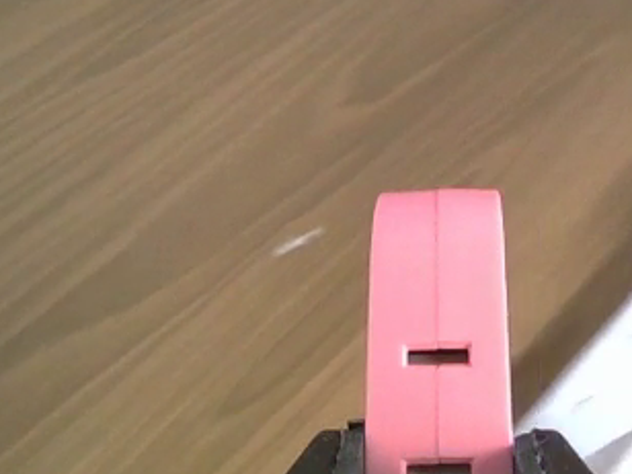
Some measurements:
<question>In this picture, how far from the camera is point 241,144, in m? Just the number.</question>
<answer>0.370</answer>
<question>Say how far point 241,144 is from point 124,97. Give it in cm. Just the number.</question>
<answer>5.8</answer>
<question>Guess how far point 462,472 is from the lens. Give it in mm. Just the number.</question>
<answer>87</answer>
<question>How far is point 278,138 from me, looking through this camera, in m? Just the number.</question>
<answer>0.373</answer>
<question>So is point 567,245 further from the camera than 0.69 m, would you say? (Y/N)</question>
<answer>N.</answer>
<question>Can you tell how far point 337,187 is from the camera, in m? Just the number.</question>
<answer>0.362</answer>
